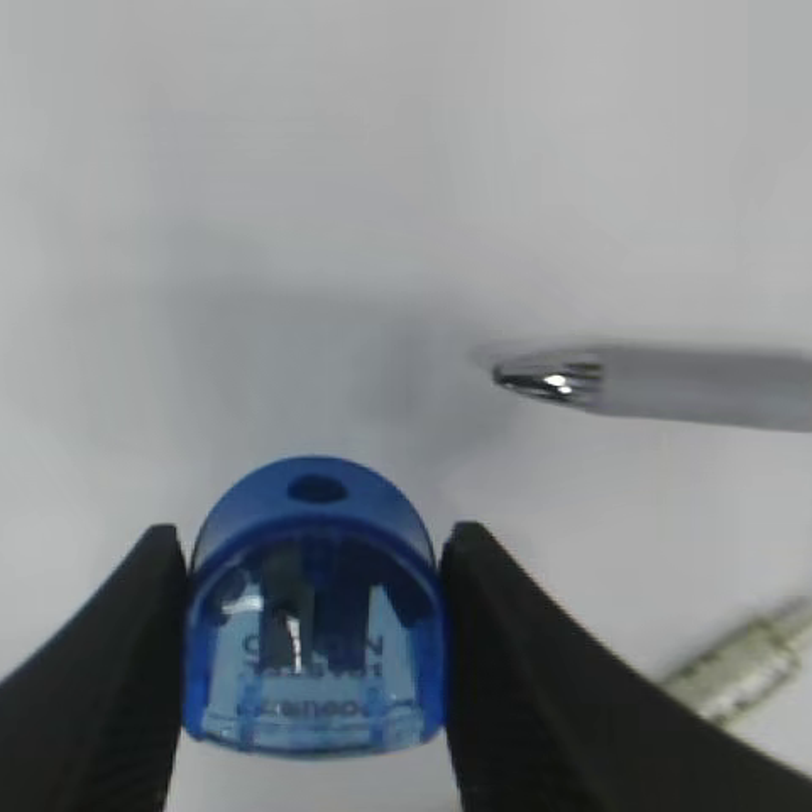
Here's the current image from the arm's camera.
- Is the breadth of the blue pencil sharpener at pixel <317, 633> smaller than 1.6 centimetres? Return JSON.
- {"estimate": false}
- Guess how far the pen at pixel <779, 393> is from the lens. In centimetres, please. Return JSON.
- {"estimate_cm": 13.2}
- How far off is the blue pencil sharpener at pixel <317, 633> from whoever took this picture in centimetres? Return JSON.
- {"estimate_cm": 9.8}
